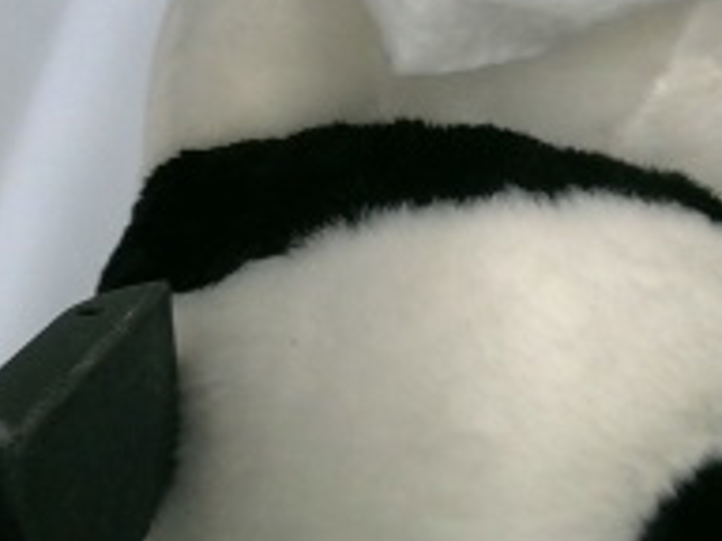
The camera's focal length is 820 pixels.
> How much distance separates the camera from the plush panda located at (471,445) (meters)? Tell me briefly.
0.096 metres from the camera.
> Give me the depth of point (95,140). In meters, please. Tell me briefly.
About 0.239 metres.
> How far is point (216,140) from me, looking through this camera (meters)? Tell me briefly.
Point (216,140) sits about 0.128 metres away.
